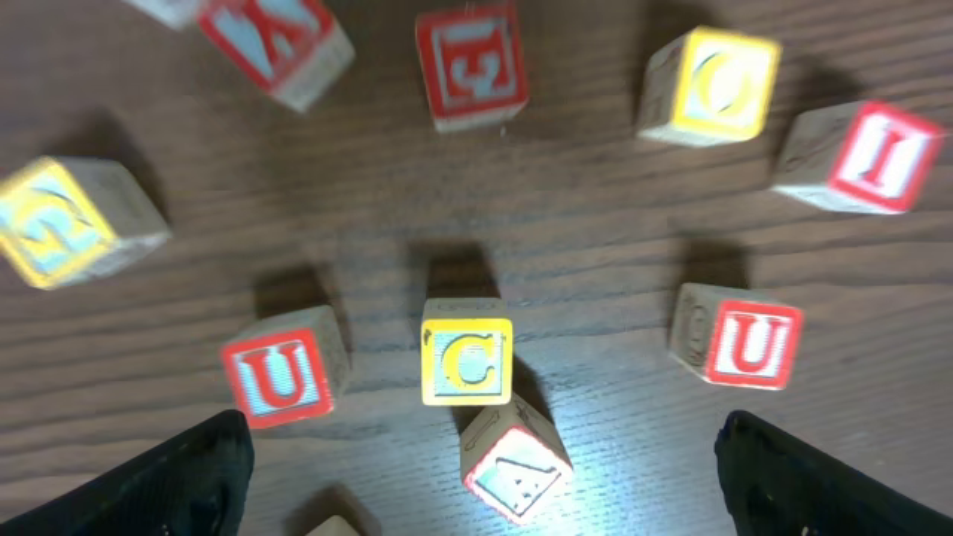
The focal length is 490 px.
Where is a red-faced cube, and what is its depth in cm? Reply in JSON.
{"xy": [468, 37], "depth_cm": 14.3}
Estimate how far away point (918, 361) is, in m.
0.204
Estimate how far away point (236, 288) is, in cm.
18.1
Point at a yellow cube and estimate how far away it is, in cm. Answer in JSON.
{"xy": [84, 225], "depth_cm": 14.5}
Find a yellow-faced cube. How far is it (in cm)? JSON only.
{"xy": [468, 326], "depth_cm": 15.8}
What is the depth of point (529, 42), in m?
0.174
